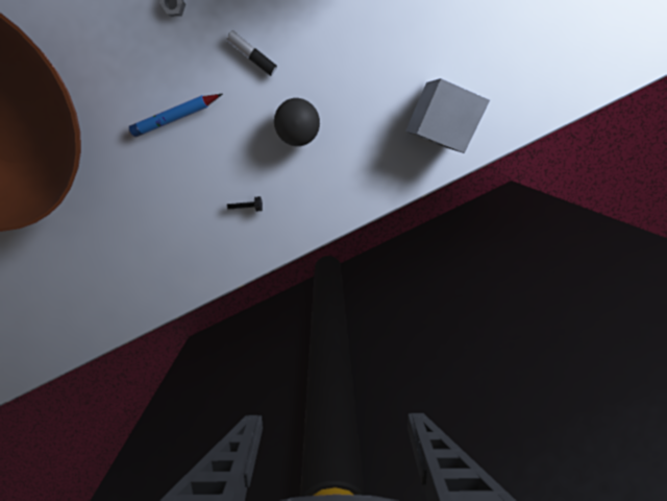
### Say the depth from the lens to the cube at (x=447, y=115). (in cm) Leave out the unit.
29.5

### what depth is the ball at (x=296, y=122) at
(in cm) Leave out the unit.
29.8

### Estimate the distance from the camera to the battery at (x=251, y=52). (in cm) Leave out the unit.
30.6

